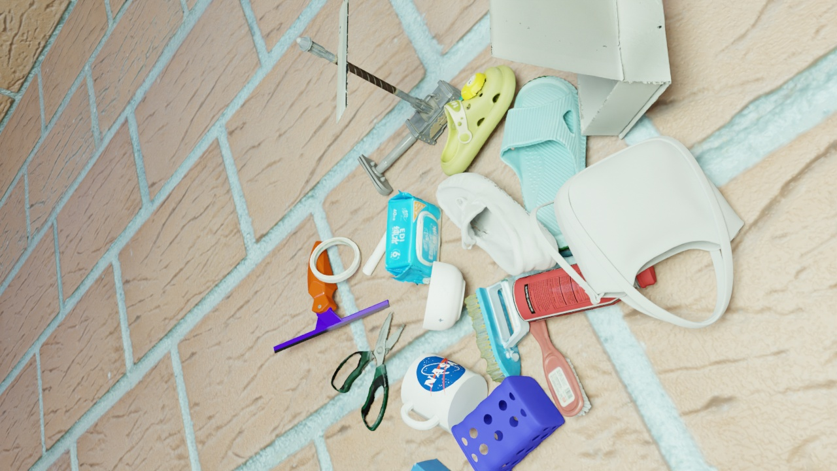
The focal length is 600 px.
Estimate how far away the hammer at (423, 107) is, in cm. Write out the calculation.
Opposite edges: (298, 44), (443, 113)
True size across the line of sight ~ 24.0 cm
Apparent size = sqrt((443 - 298)**2 + (113 - 44)**2) = 161 px
Depth = focal length * true size / apparent size = 600 * 24.0 / 161 = 89.4 cm
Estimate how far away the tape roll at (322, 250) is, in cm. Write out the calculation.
Opposite edges: (309, 260), (360, 260)
True size across the line of sight ~ 9.4 cm
Apparent size = 360 - 309 = 51 px
Depth = focal length * true size / apparent size = 600 * 9.4 / 51 = 110.6 cm
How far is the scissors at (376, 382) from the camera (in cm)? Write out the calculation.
Opposite edges: (337, 391), (404, 325)
True size across the line of sight ~ 16.3 cm
Apparent size = sqrt((404 - 337)**2 + (391 - 325)**2) = 94 px
Depth = focal length * true size / apparent size = 600 * 16.3 / 94 = 104.0 cm
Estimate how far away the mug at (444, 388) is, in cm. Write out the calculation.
Opposite edges: (400, 392), (488, 392)
True size across the line of sight ~ 12.6 cm
Apparent size = 488 - 400 = 88 px
Depth = focal length * true size / apparent size = 600 * 12.6 / 88 = 85.9 cm
